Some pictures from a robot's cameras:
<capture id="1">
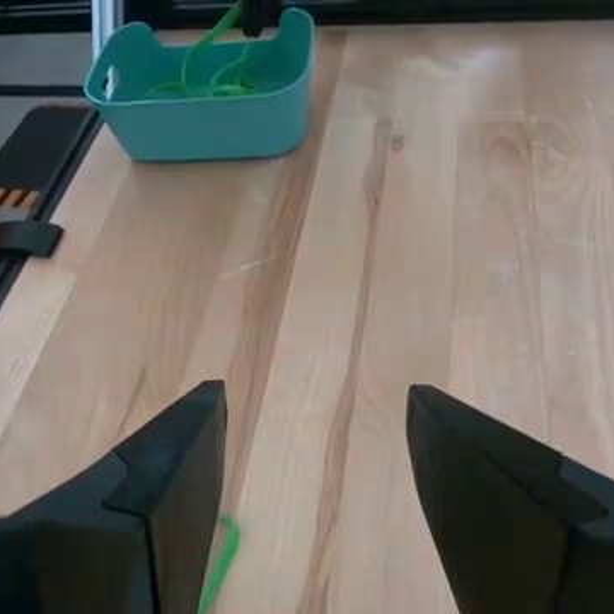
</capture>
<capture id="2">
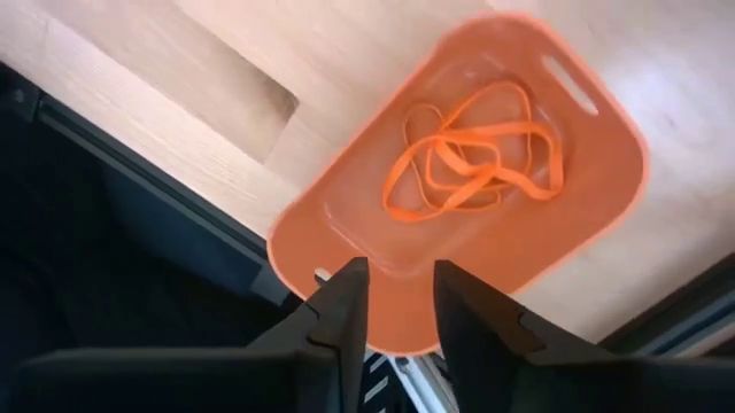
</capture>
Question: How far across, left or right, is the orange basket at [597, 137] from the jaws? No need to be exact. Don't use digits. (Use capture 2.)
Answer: right by eighty-six millimetres

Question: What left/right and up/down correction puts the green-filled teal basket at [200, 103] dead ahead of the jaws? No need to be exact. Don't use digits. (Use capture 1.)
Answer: left by fifty-five millimetres, up by fifty-six millimetres

